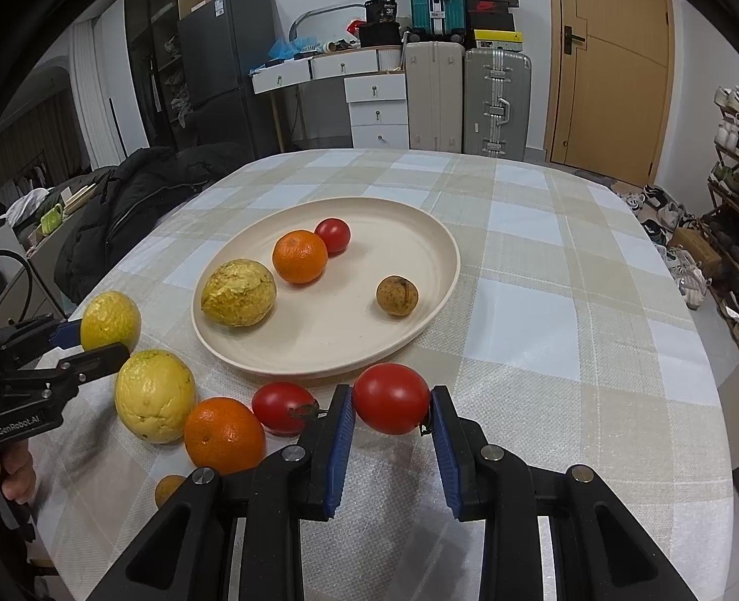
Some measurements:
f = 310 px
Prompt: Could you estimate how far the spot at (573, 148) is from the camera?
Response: Roughly 1.954 m

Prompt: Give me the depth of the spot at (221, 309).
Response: Roughly 0.173 m

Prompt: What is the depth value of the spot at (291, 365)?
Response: Roughly 0.172 m

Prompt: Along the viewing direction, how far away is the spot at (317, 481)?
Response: Roughly 0.066 m

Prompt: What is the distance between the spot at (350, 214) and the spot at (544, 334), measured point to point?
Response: Roughly 0.204 m

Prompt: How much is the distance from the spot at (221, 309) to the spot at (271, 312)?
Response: Roughly 0.043 m

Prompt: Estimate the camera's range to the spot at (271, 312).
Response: Roughly 0.210 m

